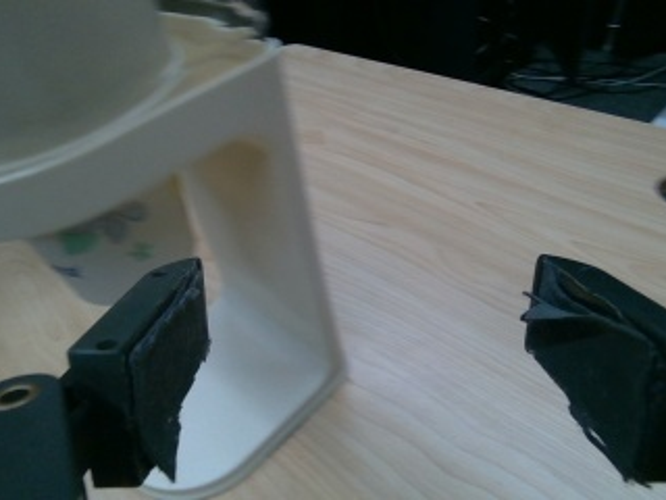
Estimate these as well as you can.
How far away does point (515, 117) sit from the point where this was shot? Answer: Approximately 17.7 in.
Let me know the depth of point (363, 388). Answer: Approximately 10.2 in.
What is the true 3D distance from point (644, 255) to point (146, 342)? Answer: Approximately 13.2 in.
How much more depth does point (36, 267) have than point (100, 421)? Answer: Approximately 12.2 in.
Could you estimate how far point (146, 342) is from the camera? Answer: Approximately 2.7 in.
